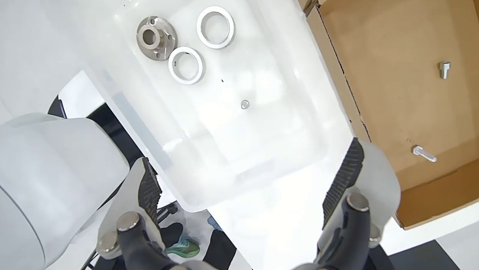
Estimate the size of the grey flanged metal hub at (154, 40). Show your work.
True size ≈ 5.6 cm
Endpoints: (144, 55), (168, 21)
Apparent size = √((168 − 144)² + (55 − 21)²) = 42 px
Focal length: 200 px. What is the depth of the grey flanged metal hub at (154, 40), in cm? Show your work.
Depth = focal length × true size ÷ apparent size = 200 × 5.6 ÷ 42 = 26.7 cm
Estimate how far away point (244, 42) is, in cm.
26.5
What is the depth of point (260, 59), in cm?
27.1
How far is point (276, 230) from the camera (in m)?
0.383
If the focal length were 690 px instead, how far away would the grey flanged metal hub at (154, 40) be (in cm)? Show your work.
Depth = focal length × true size ÷ apparent size = 690 × 5.6 ÷ 42 = 92.0 cm
